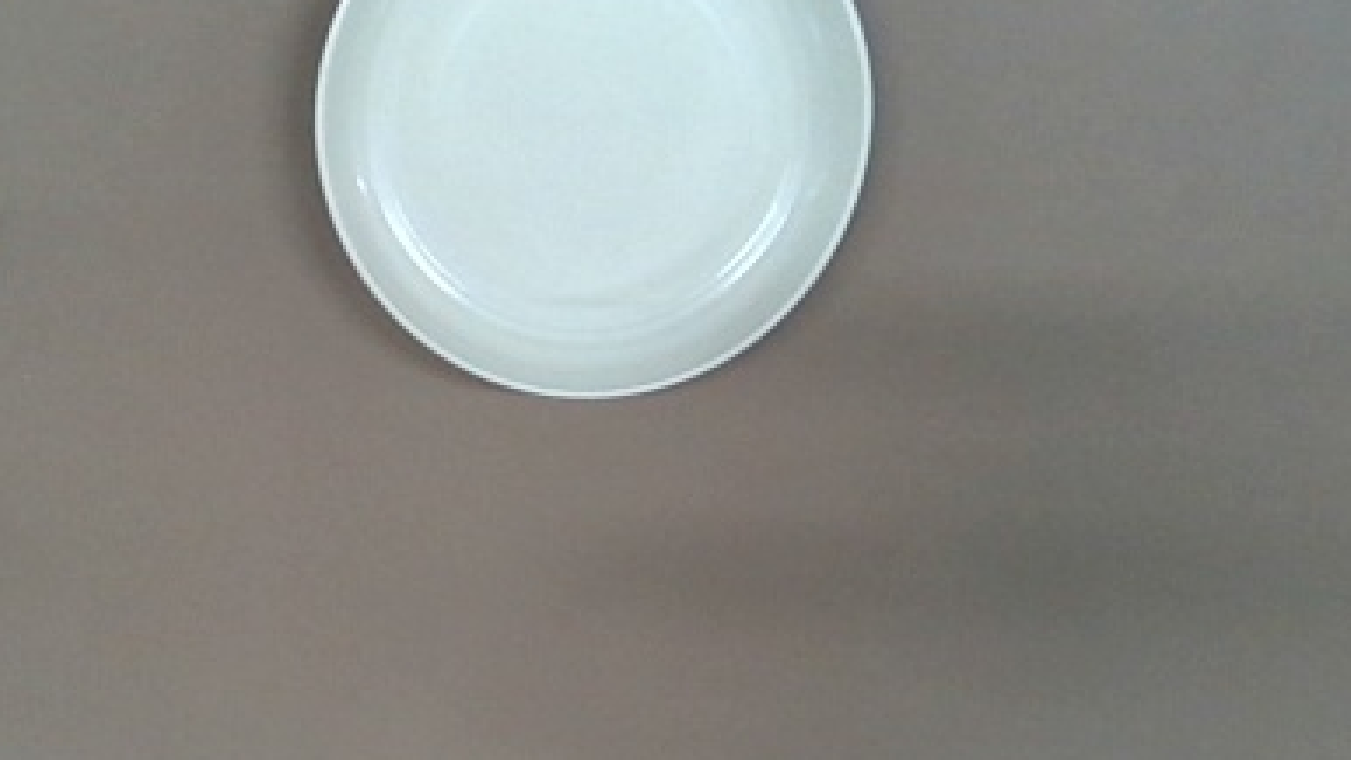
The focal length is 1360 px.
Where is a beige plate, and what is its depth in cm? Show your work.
Pixel: (593, 110)
Endpoints: (316, 113), (873, 113)
Apparent size = 873 − 316 = 557 px
Physical size ≈ 19.8 cm
Distance from the camera = focal length × physical size / apparent size = 1360 × 19.8 / 557 = 48.3 cm
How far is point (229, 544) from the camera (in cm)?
56.1
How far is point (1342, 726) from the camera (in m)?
0.596
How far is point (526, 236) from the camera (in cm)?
51.4
